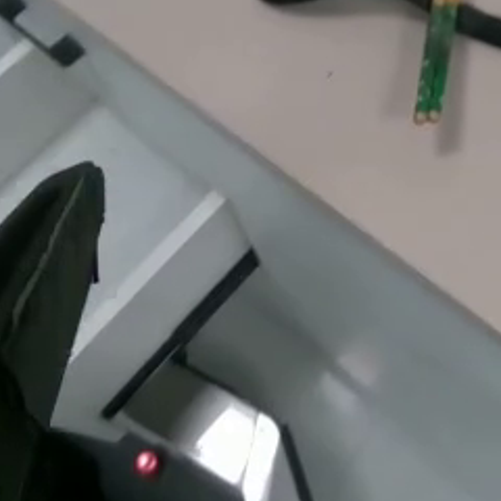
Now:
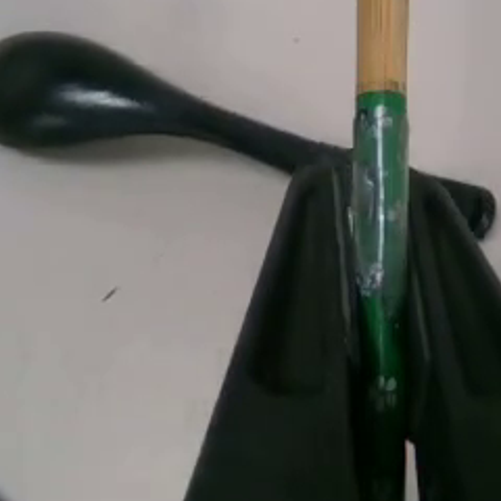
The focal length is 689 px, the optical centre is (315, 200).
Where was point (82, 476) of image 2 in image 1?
[318, 159]
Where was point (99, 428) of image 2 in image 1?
[325, 137]
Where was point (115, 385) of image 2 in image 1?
[333, 117]
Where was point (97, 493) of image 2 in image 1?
[326, 167]
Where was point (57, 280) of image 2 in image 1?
[297, 67]
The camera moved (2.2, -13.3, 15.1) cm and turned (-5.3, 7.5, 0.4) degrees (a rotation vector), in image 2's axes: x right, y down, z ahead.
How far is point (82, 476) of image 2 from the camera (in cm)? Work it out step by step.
Same point in image 1: (318, 159)
Lens distortion: small
Corrected for the turn = (318, 159) rotated by (5.3, -7.5, -0.4) degrees = (226, 94)
Disparity in y = 94 - 476 = -382 px
Pixels from centre = 94 - 200 = -106 px
Depth = (focal length * move down - pixels from centre * move ahead) / disparity = (689 * (-13.3) - (-106) * 15.1) / (-382) = (-9163.7 - (-1600.6)) / (-382) = -7563.1 / (-382) = 19.8 cm
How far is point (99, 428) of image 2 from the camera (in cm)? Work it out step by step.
Same point in image 1: (325, 137)
Lens distortion: small
Corrected for the turn = (325, 137) rotated by (5.3, -7.5, -0.4) degrees = (233, 72)
Disparity in y = 72 - 428 = -356 px
Pixels from centre = 72 - 200 = -128 px
Depth = (focal length * move down - pixels from centre * move ahead) / disparity = (689 * (-13.3) - (-128) * 15.1) / (-356) = (-9163.7 - (-1932.8)) / (-356) = -7230.9 / (-356) = 20.3 cm
